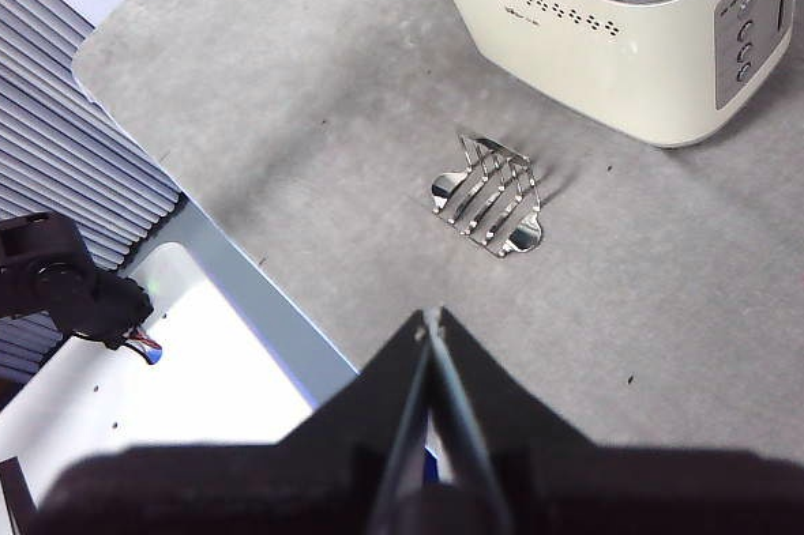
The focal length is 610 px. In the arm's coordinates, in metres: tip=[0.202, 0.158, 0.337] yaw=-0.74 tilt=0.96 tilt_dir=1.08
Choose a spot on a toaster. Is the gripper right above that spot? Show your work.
Toaster: at (626, 33)
Going straight down, the gripper lands at: (598, 513)
Offset right in the image ≈ 0.063 m
Offset up in the image ≈ 0.239 m
Image right, in the arm's axes = (cos(yaw), sin(yaw)) = (cos(-0.74), sin(-0.74)) = (0.738, -0.674)
Image up, in the arm's axes = (-sin(yaw), cos(yaw)) = (0.674, 0.738)
Move = offset right × image right + offset up × image up = 0.063 × (0.738, -0.674) + 0.239 × (0.674, 0.738) = (0.208, 0.134) m
Target = tip + move = (0.202, 0.158) + (0.208, 0.134) = (0.410, 0.292) m
Length of the move = √(0.208² + 0.134²) = 0.247 m
Lined up (within 0.02 m)? 0.247 ≥ 0.02, so no
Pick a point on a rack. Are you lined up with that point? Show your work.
Rack: at (489, 199)
Going straight down, the gripper lands at: (598, 513)
Offset right in the image ≈ -0.056 m
Offset up in the image ≈ 0.238 m
Image right, in the arm's axes = (cos(yaw), sin(yaw)) = (cos(-0.74), sin(-0.74)) = (0.738, -0.674)
Image up, in the arm's axes = (-sin(yaw), cos(yaw)) = (0.674, 0.738)
Move = offset right × image right + offset up × image up = -0.056 × (0.738, -0.674) + 0.238 × (0.674, 0.738) = (0.119, 0.213) m
Target = tip + move = (0.202, 0.158) + (0.119, 0.213) = (0.321, 0.371) m
Length of the move = √(0.119² + 0.213²) = 0.244 m
Lined up (within 0.02 m)? 0.244 ≥ 0.02, so no
